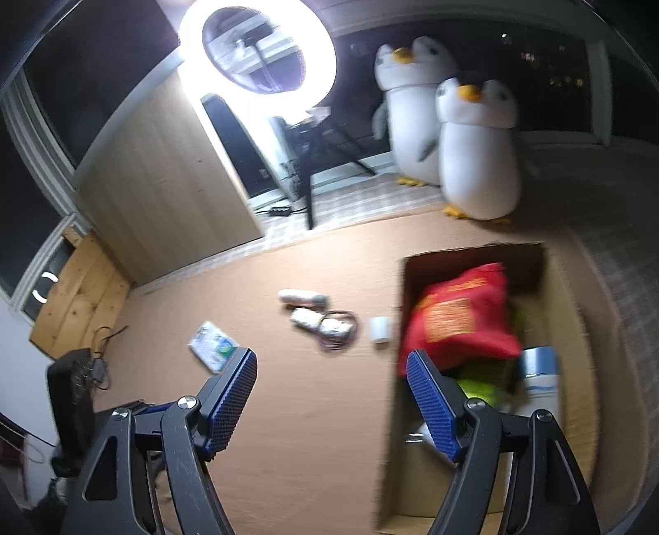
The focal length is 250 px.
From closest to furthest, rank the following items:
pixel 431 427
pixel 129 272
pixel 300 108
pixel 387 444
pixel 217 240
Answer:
1. pixel 431 427
2. pixel 387 444
3. pixel 300 108
4. pixel 217 240
5. pixel 129 272

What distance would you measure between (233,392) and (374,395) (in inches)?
7.59

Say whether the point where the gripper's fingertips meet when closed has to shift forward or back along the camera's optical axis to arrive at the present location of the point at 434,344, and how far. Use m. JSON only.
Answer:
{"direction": "forward", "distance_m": 0.056}

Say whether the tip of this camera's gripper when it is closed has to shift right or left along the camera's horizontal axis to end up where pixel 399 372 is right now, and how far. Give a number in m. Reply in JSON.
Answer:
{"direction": "right", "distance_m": 0.056}

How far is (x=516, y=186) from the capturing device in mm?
251

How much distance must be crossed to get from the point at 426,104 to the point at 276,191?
1.350 feet

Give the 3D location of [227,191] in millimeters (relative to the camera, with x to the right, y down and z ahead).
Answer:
(-205, -188, 453)

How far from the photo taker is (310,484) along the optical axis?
0.202 meters

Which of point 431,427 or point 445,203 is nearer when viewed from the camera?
point 431,427

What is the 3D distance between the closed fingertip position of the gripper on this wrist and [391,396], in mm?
83

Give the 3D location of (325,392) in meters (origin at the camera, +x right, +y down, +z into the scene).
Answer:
(-0.006, 0.119, 0.265)

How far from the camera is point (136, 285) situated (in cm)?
70.0

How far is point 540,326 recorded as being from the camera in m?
0.198

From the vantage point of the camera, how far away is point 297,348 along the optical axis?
1.036ft

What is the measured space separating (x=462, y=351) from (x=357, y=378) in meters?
0.125

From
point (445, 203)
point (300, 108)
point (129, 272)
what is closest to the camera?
point (300, 108)

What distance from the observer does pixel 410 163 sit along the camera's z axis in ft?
1.284

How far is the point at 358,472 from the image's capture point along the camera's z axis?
197 mm

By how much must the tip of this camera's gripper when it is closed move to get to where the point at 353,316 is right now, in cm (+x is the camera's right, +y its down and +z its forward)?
(2.7, 0.2, 17.9)

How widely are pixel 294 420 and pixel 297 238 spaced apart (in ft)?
1.047

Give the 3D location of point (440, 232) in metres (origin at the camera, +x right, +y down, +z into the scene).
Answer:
(0.159, -0.077, 0.339)

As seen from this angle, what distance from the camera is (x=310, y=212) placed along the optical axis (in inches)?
17.92

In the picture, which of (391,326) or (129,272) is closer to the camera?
(391,326)

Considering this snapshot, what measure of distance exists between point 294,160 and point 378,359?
0.411 m

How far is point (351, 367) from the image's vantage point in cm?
27.3

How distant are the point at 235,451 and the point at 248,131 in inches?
21.67
